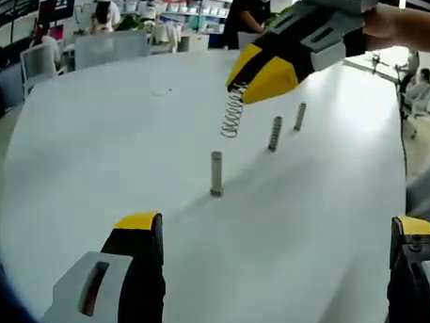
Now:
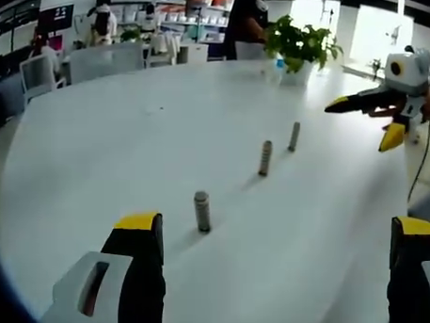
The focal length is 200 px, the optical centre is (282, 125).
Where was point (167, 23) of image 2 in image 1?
[168, 13]
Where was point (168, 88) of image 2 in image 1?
[174, 73]
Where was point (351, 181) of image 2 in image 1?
[353, 158]
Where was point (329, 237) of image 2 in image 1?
[336, 205]
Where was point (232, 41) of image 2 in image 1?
[235, 32]
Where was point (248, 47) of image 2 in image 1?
[250, 37]
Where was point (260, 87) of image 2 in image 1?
hidden
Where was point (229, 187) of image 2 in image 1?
[239, 159]
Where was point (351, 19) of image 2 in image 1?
hidden
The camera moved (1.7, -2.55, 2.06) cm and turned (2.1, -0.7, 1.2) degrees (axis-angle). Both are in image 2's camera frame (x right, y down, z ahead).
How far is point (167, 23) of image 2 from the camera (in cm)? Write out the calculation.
Match in image 1: (168, 13)
Lens distortion: too large to triangulate
Depth ≈ 370.2 cm
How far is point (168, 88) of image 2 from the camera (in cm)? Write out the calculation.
Match in image 1: (174, 73)
Lens distortion: too large to triangulate
Depth ≈ 61.1 cm
